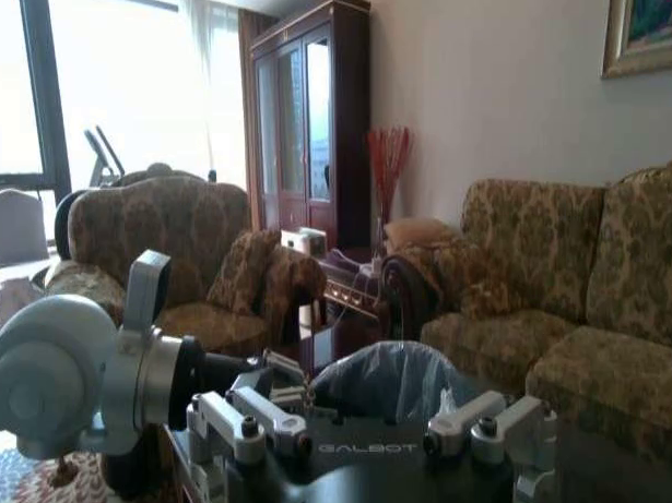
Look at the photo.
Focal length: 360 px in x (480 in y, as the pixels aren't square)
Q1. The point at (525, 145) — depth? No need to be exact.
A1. 2.3 m.

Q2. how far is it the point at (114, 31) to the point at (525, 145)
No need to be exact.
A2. 3.8 m.

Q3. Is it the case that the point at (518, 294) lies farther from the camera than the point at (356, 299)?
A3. No.

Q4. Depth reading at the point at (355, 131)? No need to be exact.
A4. 3.2 m.

